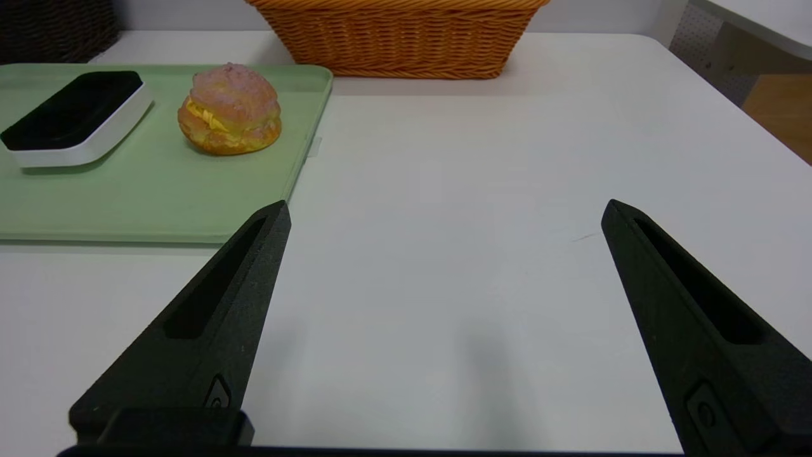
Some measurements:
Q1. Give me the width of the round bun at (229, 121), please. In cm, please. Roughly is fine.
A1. 8 cm

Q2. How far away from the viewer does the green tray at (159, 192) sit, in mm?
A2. 301 mm

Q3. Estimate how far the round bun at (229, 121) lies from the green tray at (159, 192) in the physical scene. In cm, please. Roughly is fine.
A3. 7 cm

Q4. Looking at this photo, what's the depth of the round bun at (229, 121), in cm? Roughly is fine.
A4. 32 cm

